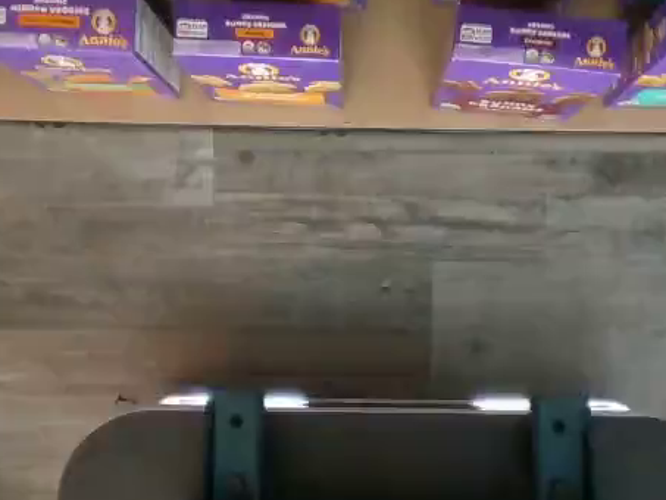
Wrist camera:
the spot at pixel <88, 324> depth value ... 1004 mm
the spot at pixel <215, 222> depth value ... 1002 mm
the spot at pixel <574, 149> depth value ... 990 mm
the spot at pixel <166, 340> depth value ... 1000 mm
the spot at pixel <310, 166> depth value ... 1000 mm
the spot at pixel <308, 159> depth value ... 1001 mm
